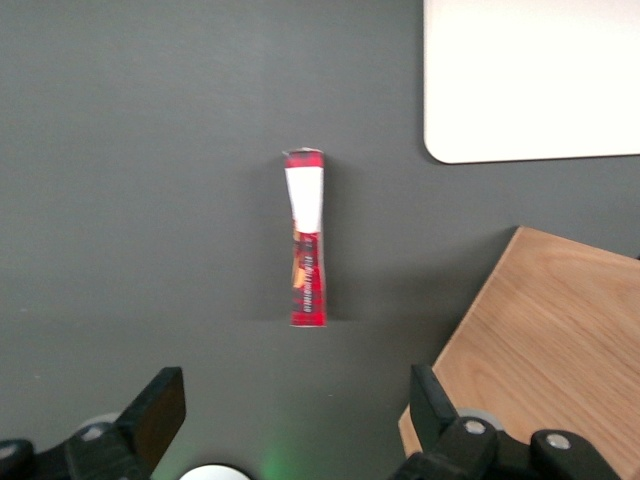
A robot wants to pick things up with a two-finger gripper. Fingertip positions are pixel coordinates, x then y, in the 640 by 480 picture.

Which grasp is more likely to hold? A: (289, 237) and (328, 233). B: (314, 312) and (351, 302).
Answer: A

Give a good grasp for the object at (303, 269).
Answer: [[288, 240], [329, 239]]

